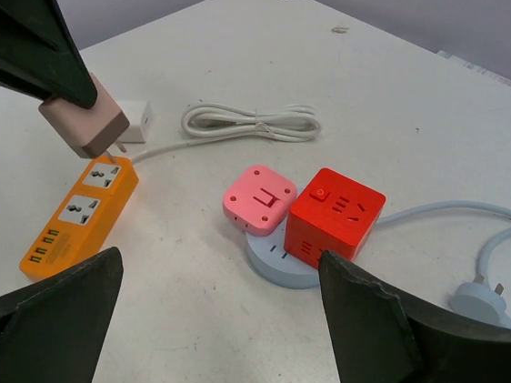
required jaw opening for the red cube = 6.0 cm
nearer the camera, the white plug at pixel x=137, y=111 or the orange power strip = The orange power strip
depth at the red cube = 27.4 cm
